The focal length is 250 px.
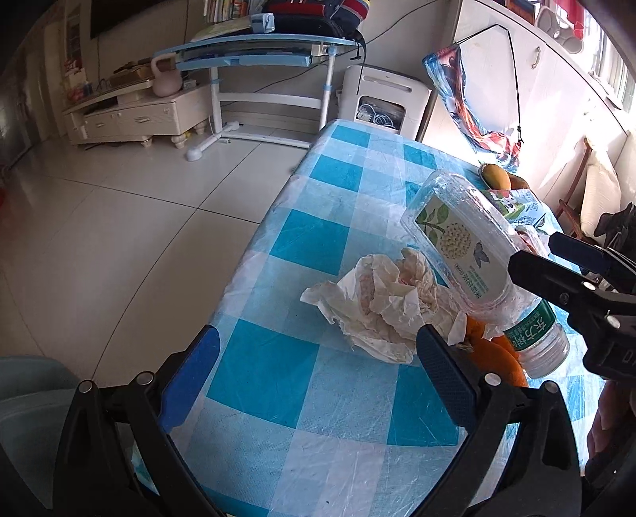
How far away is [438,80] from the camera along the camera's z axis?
661 millimetres

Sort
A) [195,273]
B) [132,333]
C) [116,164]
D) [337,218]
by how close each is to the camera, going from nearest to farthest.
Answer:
[337,218] → [132,333] → [195,273] → [116,164]

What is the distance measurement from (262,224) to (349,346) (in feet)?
0.412

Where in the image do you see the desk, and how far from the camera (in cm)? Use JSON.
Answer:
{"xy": [318, 417], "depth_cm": 12.1}

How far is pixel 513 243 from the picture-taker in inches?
4.60

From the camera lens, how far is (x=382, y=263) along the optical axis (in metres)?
0.152

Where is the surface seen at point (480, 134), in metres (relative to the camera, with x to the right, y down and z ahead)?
(0.682, -0.515, 0.753)

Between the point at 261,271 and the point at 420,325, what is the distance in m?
0.117

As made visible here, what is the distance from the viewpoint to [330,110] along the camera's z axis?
1.007 metres

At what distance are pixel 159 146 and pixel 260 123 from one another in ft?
2.081

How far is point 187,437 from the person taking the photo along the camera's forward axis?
99mm

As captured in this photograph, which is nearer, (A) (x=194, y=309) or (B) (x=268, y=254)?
(B) (x=268, y=254)

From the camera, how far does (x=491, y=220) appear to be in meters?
0.125

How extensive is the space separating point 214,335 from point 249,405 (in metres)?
0.053

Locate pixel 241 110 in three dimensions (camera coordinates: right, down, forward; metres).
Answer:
(-0.457, -0.898, 1.242)

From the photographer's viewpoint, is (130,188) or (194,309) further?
(130,188)

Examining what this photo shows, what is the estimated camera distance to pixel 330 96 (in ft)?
3.143

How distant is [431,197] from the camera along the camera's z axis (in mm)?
148

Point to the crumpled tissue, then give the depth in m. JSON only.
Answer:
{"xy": [381, 302], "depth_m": 0.136}
